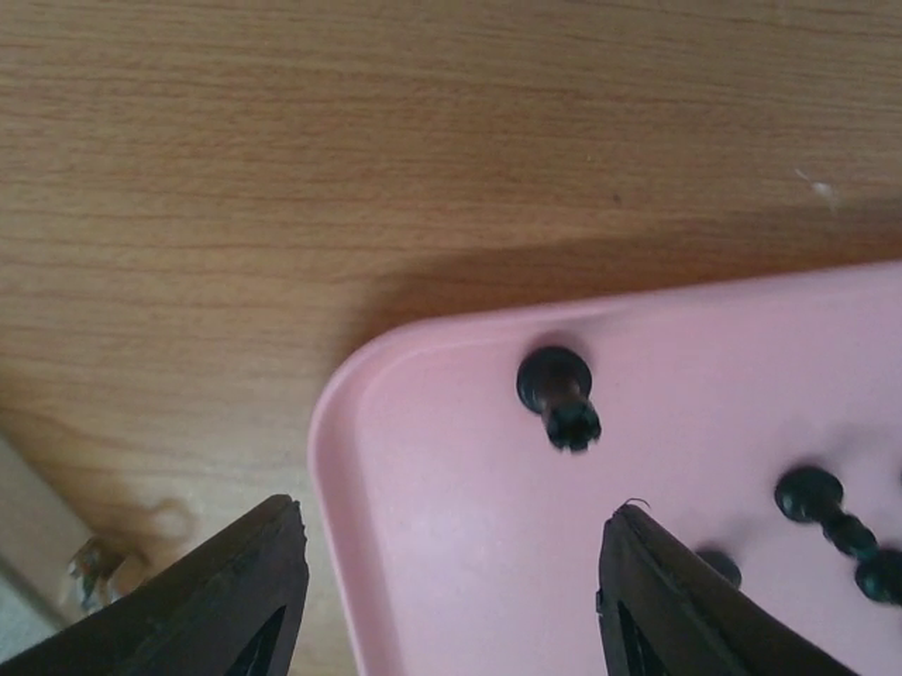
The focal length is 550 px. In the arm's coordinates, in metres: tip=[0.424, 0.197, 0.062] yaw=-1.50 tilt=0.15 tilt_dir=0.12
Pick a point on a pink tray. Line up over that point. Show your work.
Pink tray: pixel (465, 524)
Spot straight below the gripper: (460, 422)
Gap right in the picture ≈ 0.002 m
Gap up in the picture ≈ -0.030 m
Picture right, in the arm's axes = (cos(yaw), sin(yaw)) = (cos(-1.50), sin(-1.50)) = (0.071, -0.997)
Picture up, in the arm's axes = (-sin(yaw), cos(yaw)) = (0.997, 0.071)
Move = gap right * picture right + gap up * picture up = 0.002 * (0.071, -0.997) + (-0.030) * (0.997, 0.071) = (-0.030, -0.004) m
Target = tip + move = (0.424, 0.197) + (-0.030, -0.004) = (0.394, 0.193) m
Distance to move = sqrt((-0.030)^2 + (-0.004)^2) = 0.030 m
Lined up before moving (within 0.02 m)? 0.030 >= 0.02, so no
